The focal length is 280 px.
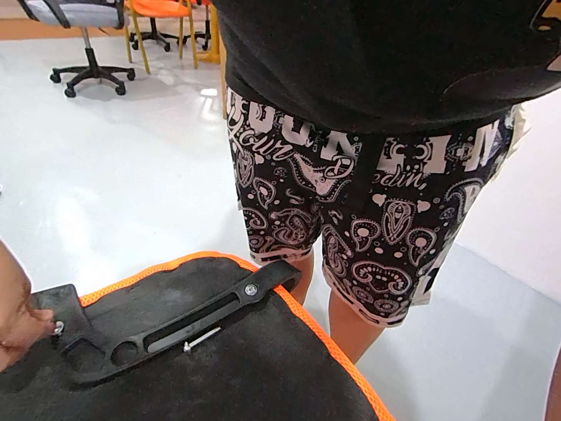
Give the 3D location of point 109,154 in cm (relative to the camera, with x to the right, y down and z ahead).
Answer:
(-106.3, -35.3, 172.9)

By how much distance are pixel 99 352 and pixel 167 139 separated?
183.5cm

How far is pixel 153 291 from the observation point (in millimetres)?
318

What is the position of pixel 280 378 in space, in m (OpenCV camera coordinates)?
(0.000, 0.167, 0.285)

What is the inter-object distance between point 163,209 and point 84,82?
3.278 feet

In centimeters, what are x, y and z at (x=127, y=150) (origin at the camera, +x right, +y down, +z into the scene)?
(-97.6, -38.3, 176.9)

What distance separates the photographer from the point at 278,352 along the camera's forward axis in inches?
11.72

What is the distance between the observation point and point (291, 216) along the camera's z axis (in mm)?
471

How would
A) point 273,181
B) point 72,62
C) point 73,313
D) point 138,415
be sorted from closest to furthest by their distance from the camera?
point 138,415
point 73,313
point 273,181
point 72,62

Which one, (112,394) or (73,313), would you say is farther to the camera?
(73,313)

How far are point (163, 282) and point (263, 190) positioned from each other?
192 millimetres

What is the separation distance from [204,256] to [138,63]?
248.3 cm

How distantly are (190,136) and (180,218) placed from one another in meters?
0.58

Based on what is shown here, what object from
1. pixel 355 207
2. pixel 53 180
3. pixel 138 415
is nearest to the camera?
pixel 138 415

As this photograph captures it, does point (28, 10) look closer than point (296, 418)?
No

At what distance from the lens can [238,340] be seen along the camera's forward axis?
298mm

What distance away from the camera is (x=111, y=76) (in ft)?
6.42

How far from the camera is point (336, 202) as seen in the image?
0.38 metres

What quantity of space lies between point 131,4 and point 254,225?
2419 millimetres

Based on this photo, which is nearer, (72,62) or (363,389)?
(363,389)

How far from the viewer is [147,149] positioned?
1828mm

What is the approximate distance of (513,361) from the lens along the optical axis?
76.8cm

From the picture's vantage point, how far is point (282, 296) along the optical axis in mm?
332
